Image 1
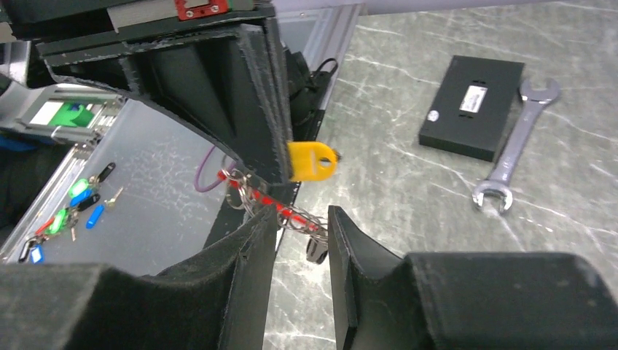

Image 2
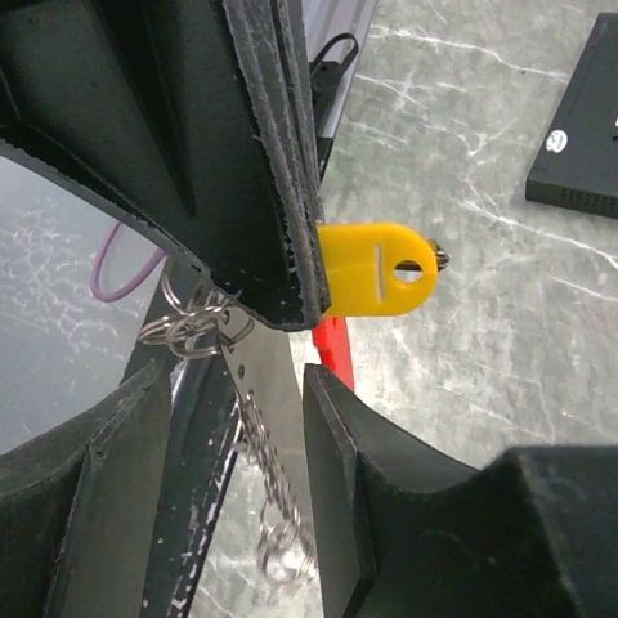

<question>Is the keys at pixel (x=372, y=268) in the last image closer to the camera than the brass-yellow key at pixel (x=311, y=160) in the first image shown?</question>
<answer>yes</answer>
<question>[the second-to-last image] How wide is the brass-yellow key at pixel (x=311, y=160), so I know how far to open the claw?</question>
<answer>1.0 inches</answer>
